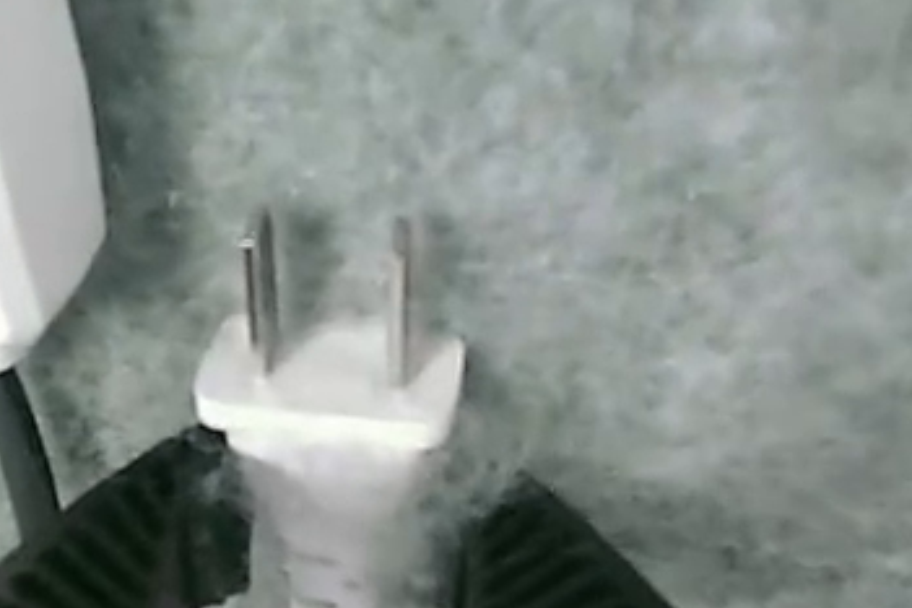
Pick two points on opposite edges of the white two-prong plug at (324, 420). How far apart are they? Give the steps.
Actual size ~ 2.3 cm
Edges: (199, 378), (430, 456)
Apparent size = sqrt((430 - 199)**2 + (456 - 378)**2) = 244 px
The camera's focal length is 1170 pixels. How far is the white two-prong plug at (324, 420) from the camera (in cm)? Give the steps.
Depth = focal length * actual size / apparent size = 1170 * 2.3 / 244 = 11.0 cm
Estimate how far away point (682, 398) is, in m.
0.11
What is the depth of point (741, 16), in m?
0.09
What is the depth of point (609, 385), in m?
0.11
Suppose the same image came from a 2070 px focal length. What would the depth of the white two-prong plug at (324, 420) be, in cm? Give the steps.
Depth = focal length * actual size / apparent size = 2070 * 2.3 / 244 = 19.5 cm
